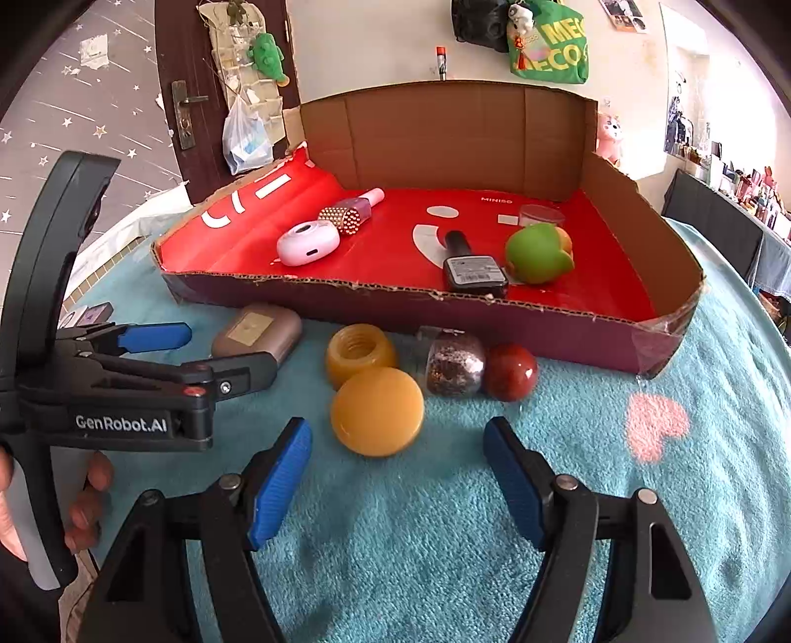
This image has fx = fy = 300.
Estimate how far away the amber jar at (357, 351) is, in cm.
14.1
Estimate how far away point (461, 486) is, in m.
0.107
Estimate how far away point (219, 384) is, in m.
0.107
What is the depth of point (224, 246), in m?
0.241
